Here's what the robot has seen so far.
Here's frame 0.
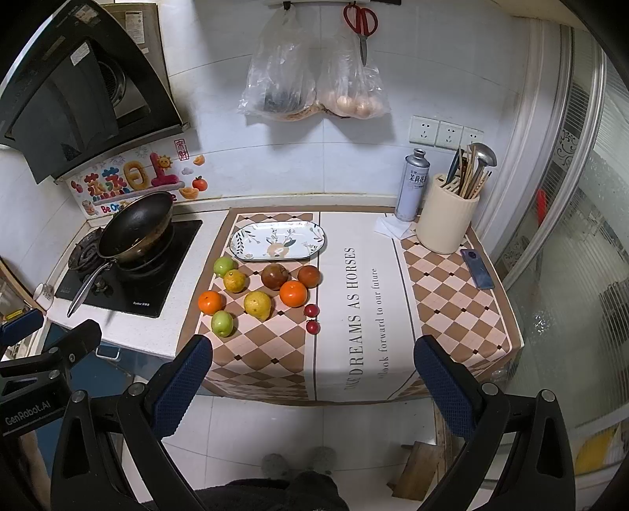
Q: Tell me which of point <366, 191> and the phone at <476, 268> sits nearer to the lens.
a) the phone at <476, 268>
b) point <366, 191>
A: a
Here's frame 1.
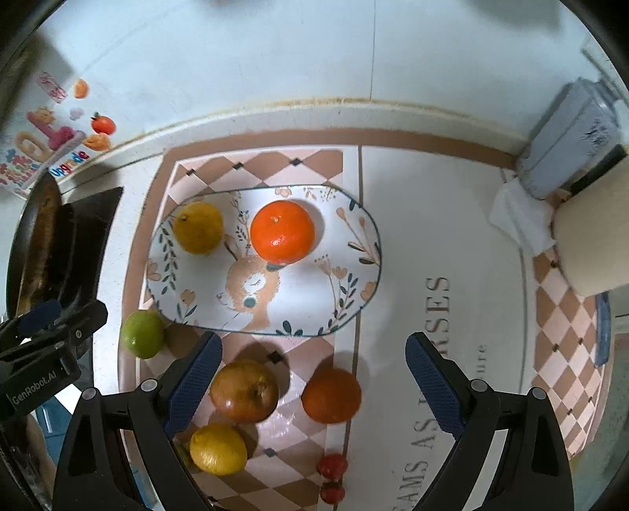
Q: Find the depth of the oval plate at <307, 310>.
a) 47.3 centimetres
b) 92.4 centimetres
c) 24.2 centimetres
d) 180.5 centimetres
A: c
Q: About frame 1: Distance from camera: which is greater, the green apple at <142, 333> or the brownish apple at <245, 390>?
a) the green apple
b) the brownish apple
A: a
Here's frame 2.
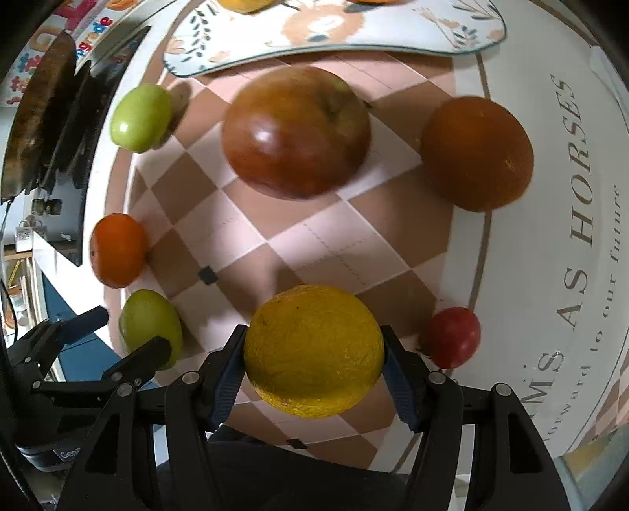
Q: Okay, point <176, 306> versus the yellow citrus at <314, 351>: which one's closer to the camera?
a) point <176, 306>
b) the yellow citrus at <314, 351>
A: b
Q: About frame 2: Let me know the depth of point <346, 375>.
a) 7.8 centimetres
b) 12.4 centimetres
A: a
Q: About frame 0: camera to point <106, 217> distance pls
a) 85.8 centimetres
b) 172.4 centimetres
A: a
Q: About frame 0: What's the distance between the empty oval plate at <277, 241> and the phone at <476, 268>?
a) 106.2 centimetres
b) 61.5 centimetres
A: b
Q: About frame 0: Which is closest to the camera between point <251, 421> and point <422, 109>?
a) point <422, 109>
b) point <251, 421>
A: a
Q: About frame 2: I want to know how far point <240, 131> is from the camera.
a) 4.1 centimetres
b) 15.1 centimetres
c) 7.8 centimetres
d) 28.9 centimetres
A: c
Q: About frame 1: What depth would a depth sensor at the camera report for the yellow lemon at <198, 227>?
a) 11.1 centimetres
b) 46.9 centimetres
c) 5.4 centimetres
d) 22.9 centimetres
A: d
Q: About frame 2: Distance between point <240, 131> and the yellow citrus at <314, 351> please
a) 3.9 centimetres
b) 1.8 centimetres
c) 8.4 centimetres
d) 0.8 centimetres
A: c
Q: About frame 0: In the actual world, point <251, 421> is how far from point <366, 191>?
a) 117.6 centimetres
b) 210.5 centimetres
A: a
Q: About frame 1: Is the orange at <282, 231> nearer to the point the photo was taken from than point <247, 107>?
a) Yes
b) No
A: a
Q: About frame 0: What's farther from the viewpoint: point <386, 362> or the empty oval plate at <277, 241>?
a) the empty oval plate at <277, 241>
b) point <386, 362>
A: a
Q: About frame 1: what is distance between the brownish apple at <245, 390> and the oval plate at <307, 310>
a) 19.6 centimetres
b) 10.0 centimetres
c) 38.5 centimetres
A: b
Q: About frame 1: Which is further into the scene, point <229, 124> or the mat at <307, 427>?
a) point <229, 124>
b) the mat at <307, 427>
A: a
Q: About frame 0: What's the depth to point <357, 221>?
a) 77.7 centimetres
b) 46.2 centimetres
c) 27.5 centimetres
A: a
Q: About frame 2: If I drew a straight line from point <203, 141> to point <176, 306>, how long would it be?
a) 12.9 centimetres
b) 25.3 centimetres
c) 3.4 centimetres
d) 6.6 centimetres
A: a
